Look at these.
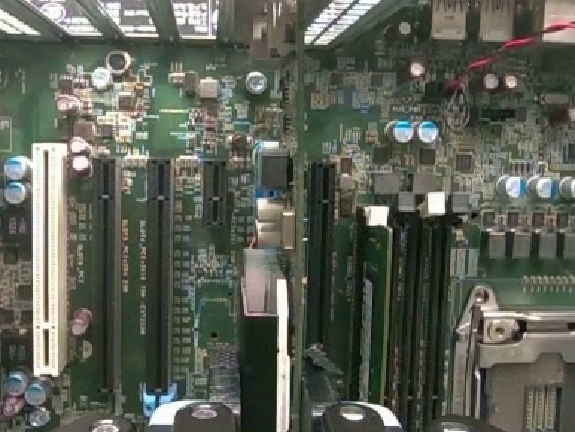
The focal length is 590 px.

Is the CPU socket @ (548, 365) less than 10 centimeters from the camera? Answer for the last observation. no
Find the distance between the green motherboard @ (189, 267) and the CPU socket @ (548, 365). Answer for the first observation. roughly 15.1 centimeters
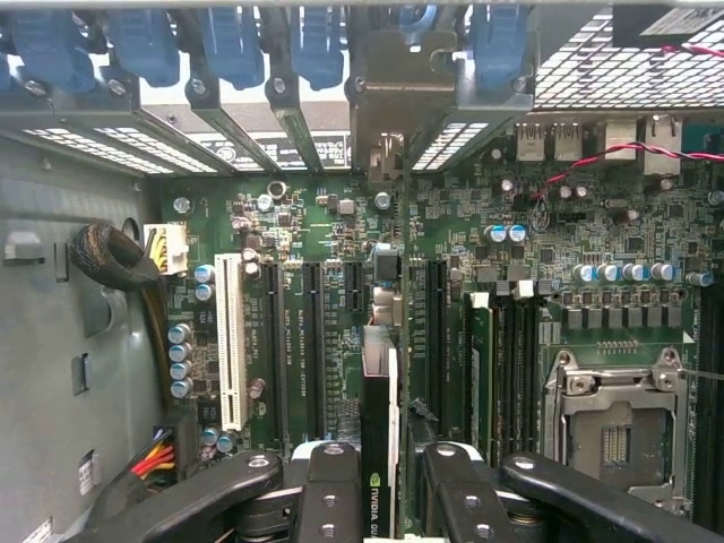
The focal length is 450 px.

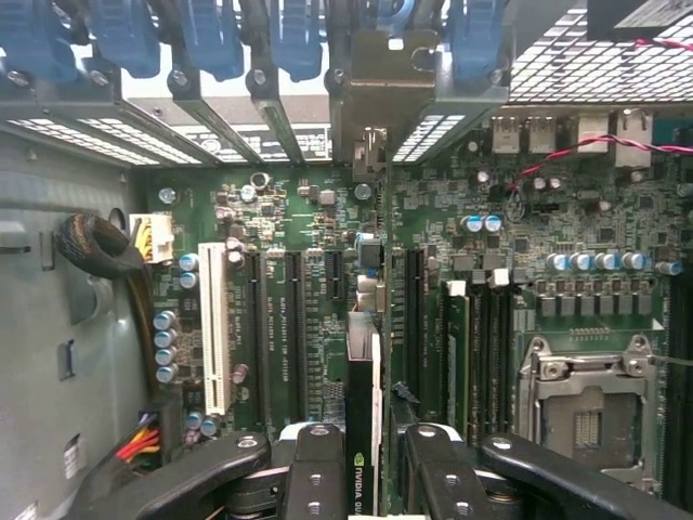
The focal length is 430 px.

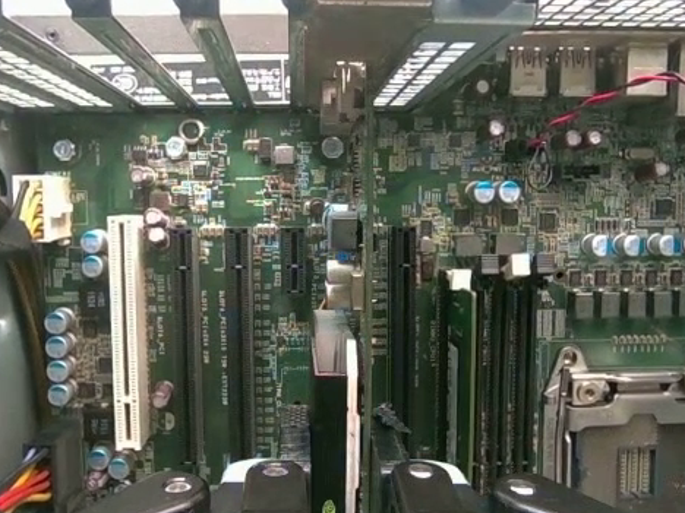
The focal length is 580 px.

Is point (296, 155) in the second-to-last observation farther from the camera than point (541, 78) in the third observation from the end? yes
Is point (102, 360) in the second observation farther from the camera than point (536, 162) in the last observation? no
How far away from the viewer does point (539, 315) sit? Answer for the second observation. roughly 22.6 centimeters
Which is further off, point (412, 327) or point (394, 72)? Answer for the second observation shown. point (412, 327)
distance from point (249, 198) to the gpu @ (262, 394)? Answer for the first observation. roughly 11.6 centimeters
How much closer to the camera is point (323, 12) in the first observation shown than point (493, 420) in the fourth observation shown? 6.9 centimeters
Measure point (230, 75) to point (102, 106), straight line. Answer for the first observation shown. roughly 5.0 centimeters
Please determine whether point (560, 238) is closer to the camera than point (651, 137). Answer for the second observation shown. no
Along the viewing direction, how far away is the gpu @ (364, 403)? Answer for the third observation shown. roughly 11.3 centimeters
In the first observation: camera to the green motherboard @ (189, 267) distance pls roughly 22.8 centimeters
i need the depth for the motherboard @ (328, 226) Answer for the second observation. roughly 22.4 centimeters
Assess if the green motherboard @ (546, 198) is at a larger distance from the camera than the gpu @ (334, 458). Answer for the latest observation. yes
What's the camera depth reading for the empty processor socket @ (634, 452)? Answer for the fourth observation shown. roughly 23.5 centimeters
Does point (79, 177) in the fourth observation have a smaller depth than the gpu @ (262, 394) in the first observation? no
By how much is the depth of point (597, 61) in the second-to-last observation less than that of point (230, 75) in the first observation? 8.5 centimeters
